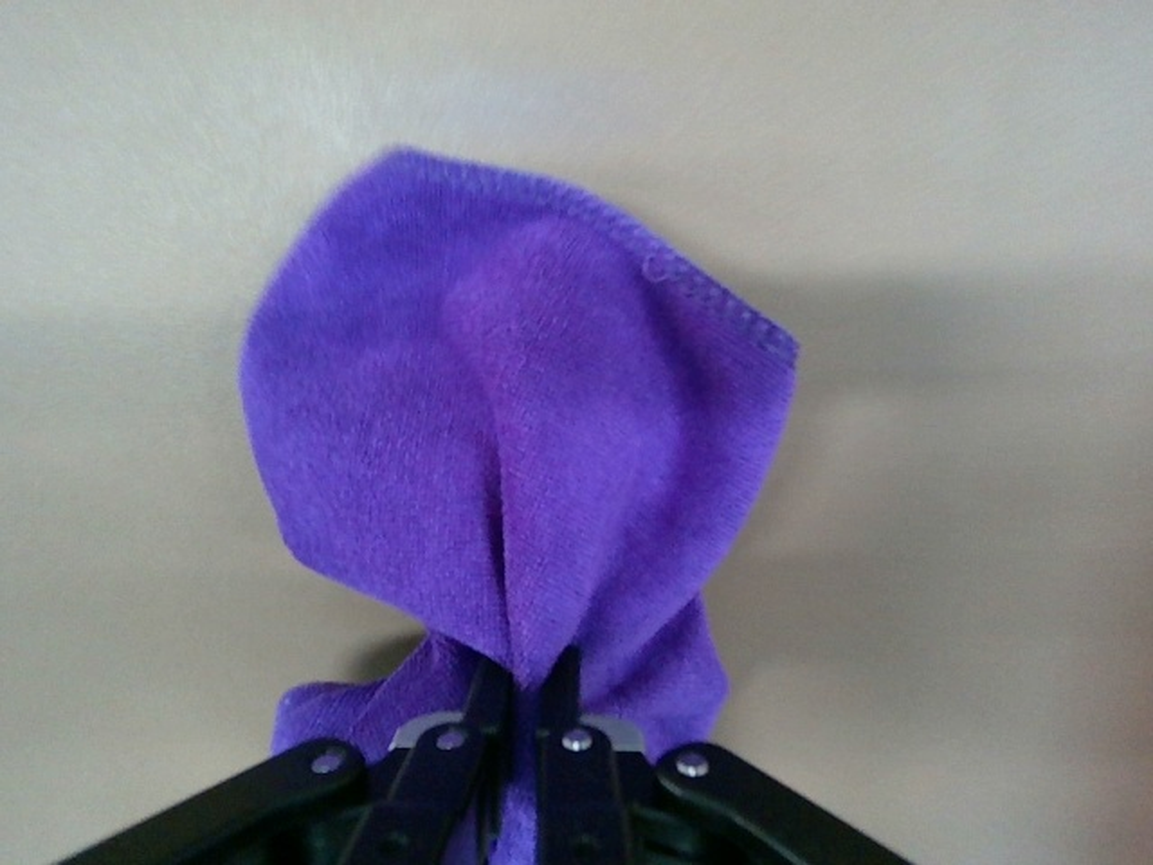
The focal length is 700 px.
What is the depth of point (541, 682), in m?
0.135
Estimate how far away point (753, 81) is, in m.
0.170
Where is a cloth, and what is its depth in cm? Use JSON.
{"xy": [514, 415], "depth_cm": 14.3}
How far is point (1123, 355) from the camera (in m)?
0.187
